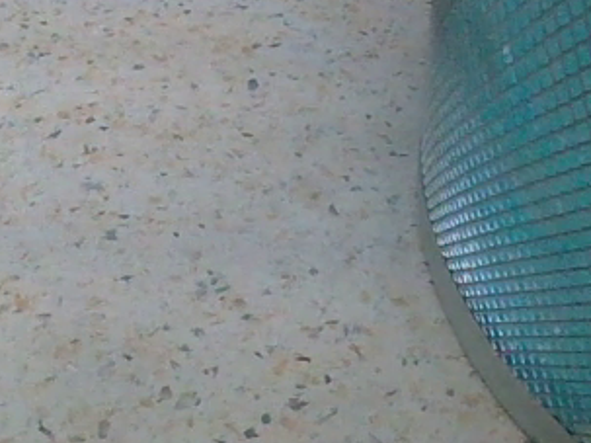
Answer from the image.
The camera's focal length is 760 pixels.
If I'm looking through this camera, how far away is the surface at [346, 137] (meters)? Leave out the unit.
0.229
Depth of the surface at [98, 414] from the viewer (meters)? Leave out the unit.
0.176
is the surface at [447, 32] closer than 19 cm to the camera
Yes
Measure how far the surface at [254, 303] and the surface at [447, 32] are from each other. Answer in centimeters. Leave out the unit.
8.3
